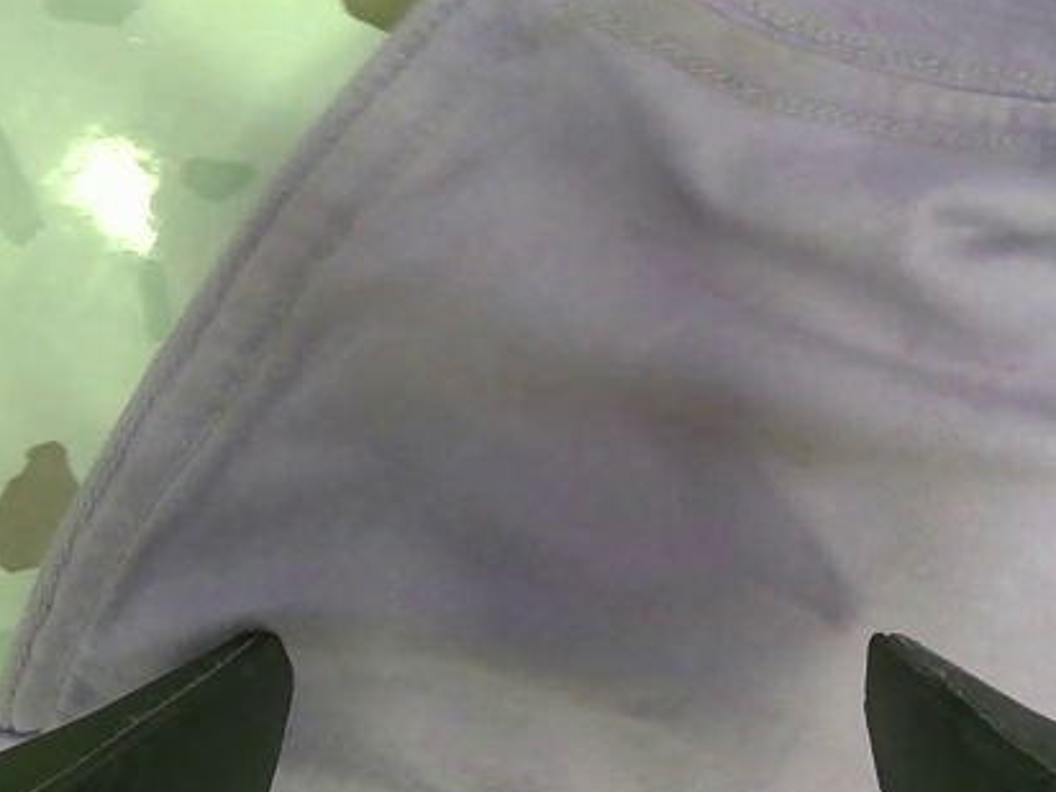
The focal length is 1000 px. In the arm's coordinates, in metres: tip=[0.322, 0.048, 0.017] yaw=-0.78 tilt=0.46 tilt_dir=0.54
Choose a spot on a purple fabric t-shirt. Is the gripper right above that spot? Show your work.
Purple fabric t-shirt: at (790, 270)
Spot straight below the gripper: (566, 621)
Gap right in the image ≈ 0.031 m
Gap up in the image ≈ 0.055 m
Image right, in the arm's axes = (cos(yaw), sin(yaw)) = (cos(-0.78), sin(-0.78)) = (0.711, -0.703)
Image up, in the arm's axes = (-sin(yaw), cos(yaw)) = (0.703, 0.711)
Move = gap right * image right + gap up * image up = 0.031 * (0.711, -0.703) + 0.055 * (0.703, 0.711) = (0.061, 0.017) m
Target = tip + move = (0.322, 0.048) + (0.061, 0.017) = (0.383, 0.065) m
Distance to move = sqrt(0.061^2 + 0.017^2) = 0.063 m
Lined up (within 0.02 m)? 0.063 >= 0.02, so no
